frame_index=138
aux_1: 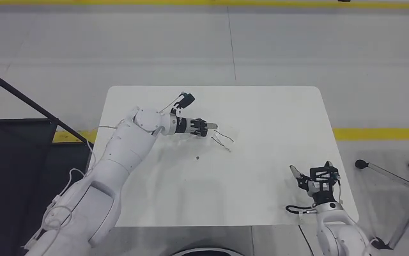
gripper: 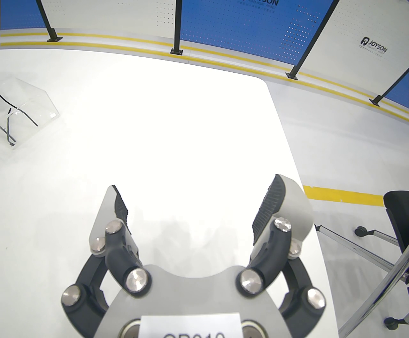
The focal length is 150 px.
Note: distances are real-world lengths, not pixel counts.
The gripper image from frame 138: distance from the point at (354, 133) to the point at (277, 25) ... 142 cm
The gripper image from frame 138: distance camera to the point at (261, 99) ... 36 cm
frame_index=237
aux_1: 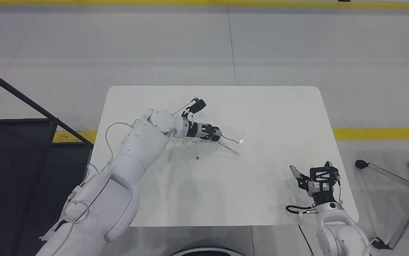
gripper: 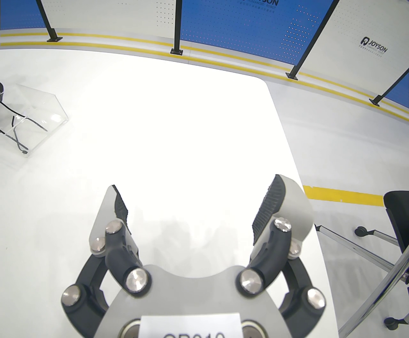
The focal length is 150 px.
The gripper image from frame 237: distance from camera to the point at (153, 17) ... 137 cm
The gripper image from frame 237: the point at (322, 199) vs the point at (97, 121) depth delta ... 81 cm
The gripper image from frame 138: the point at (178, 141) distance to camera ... 26 cm
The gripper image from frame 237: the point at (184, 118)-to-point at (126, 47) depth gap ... 118 cm
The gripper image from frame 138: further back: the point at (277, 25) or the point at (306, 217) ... The point at (277, 25)
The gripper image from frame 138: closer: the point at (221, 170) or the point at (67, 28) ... The point at (221, 170)
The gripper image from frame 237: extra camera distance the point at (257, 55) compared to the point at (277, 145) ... 148 cm
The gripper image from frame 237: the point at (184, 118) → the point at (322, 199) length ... 123 cm
